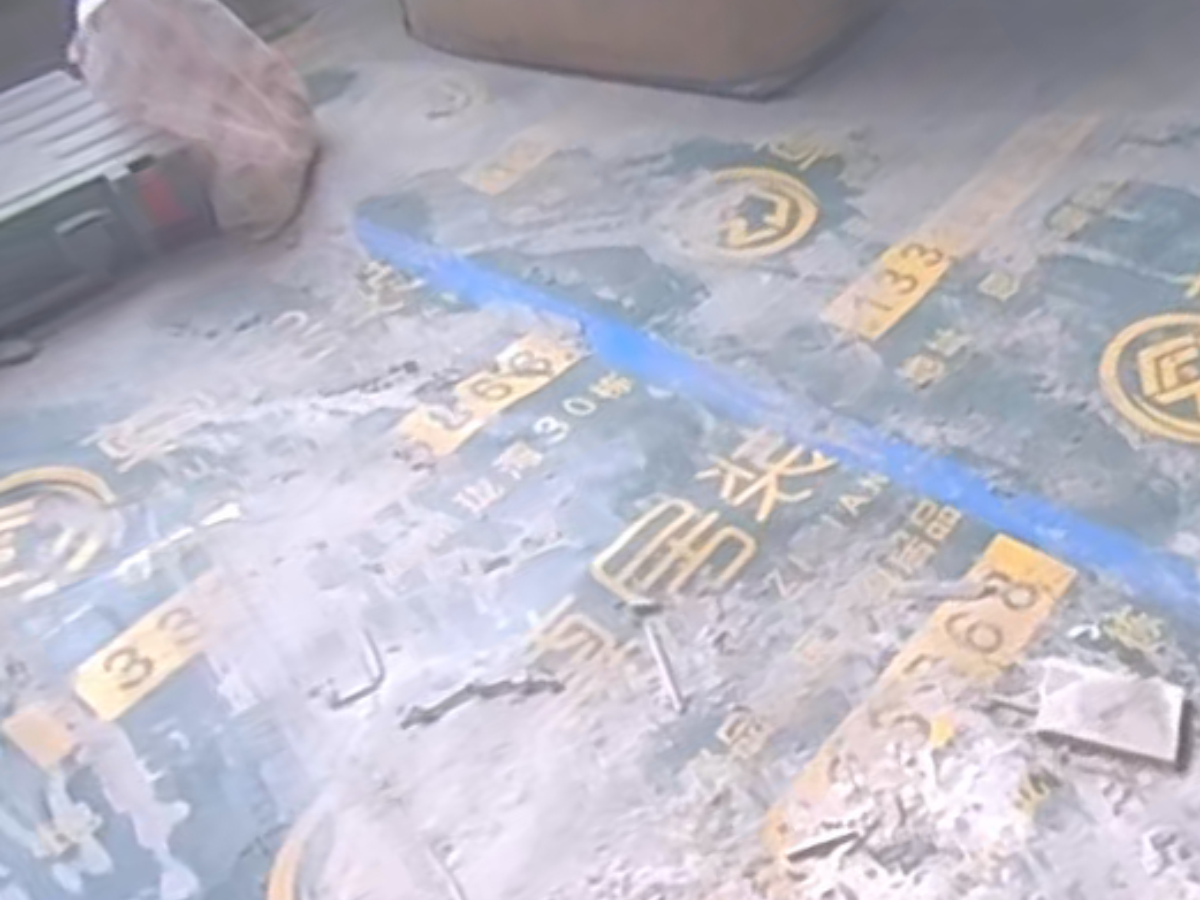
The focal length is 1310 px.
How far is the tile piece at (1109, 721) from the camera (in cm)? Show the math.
Opposite edges: (1042, 702), (1183, 735)
Actual size ≈ 9.6 cm
Size in the image = √((1183 - 1042)² + (735 - 702)²) = 145 px
Depth = focal length · actual size / size in the image = 1310 · 9.6 / 145 = 86.7 cm
